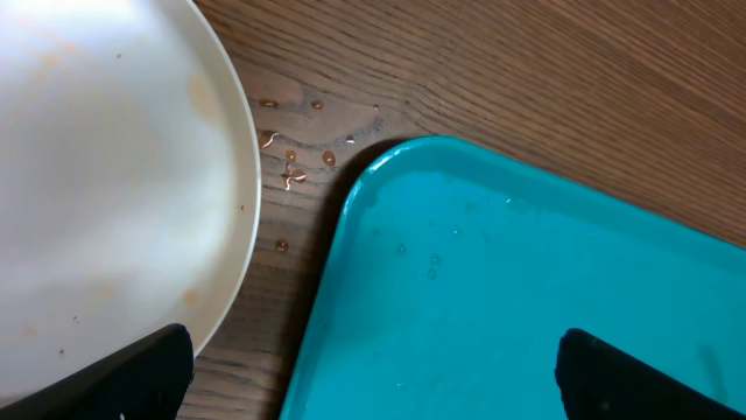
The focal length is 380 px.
wrist frame vert delta from the gripper's centerline to the white plate near column 105, row 175: Up by 2.2 cm.
range to the white plate near column 105, row 175: 14.2 cm.
the white plate near column 105, row 175 sideways correction: Left by 10.1 cm.
